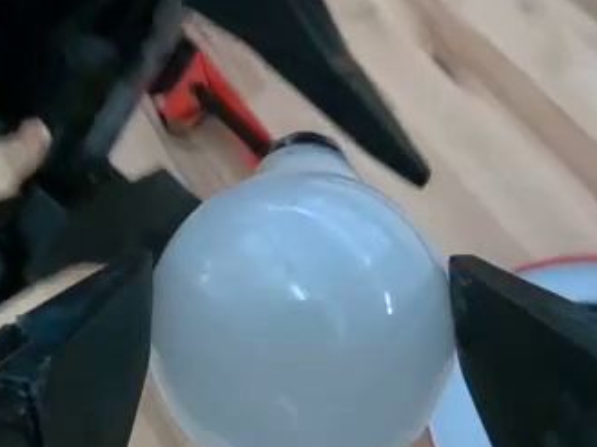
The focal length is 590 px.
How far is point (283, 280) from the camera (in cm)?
10.3
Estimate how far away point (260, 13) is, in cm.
14.7
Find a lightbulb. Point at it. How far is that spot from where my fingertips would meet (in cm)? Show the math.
Where the fingertips would meet: at (309, 284), depth: about 10.9 cm
Lightbulb: at (296, 317), depth: about 10.3 cm
Forward = object depth - fingertip depth = 10.3 - 10.9 = -0.6 cm
Right of the fingertips: about -0.3 cm
Down from the fingertips: about 0.5 cm
Distance = sqrt(forward^2 + right^2 + down^2) = sqrt((-0.6)^2 + (-0.3)^2 + 0.5^2) = 0.8 cm
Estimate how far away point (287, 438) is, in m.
0.105
